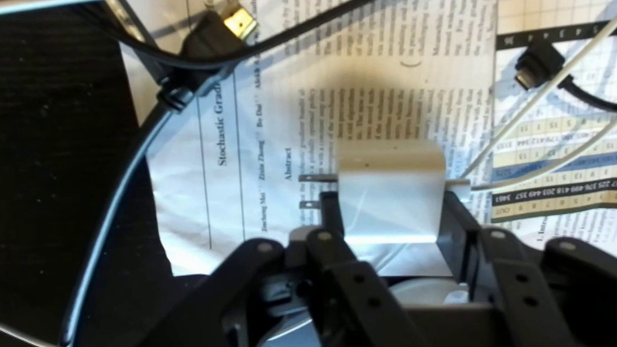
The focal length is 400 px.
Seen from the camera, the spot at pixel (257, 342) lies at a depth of 11.2 cm.
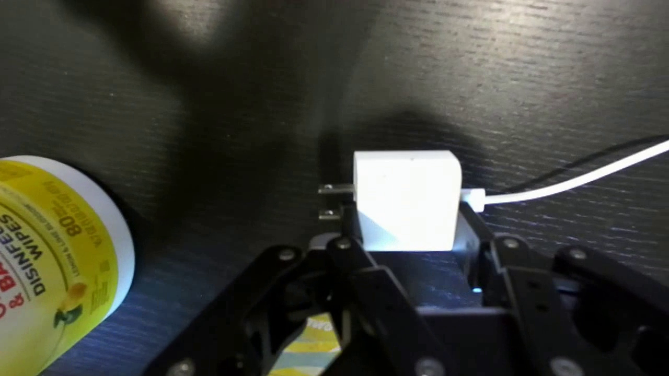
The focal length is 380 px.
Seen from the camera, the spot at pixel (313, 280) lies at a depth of 11.7 cm.
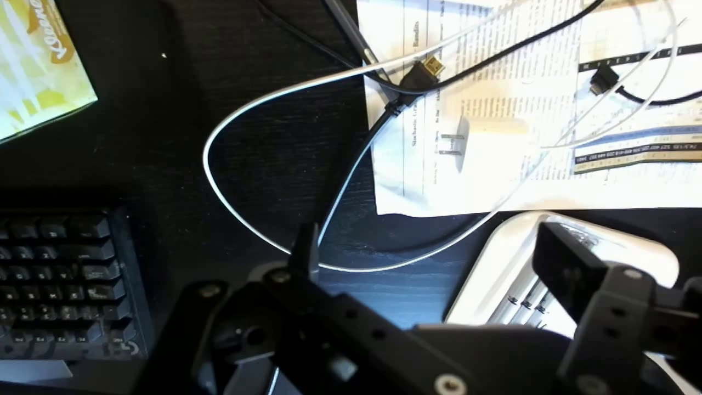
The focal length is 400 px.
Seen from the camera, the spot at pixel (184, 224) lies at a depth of 35.2 cm.
